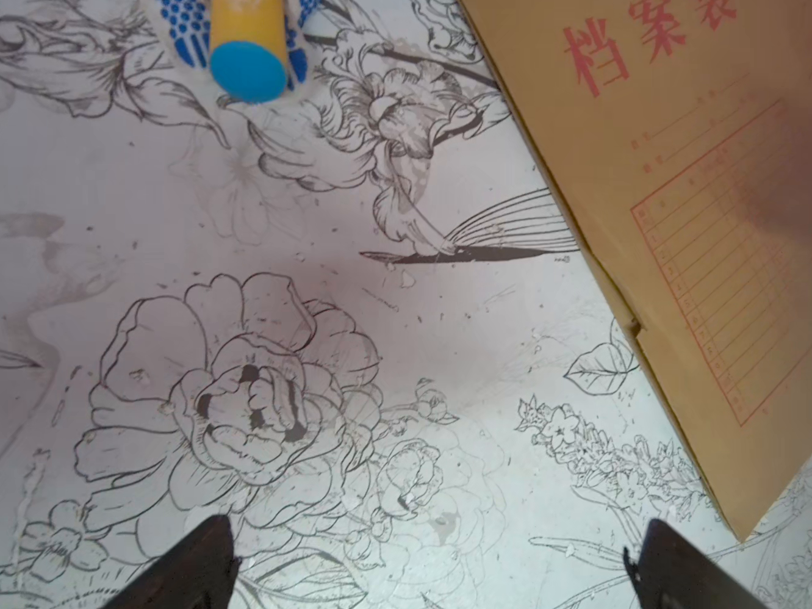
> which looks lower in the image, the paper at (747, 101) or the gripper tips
the gripper tips
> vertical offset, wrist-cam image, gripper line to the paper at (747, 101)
up: 80 mm
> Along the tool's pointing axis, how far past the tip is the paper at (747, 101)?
roughly 244 mm
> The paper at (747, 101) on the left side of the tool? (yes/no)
no
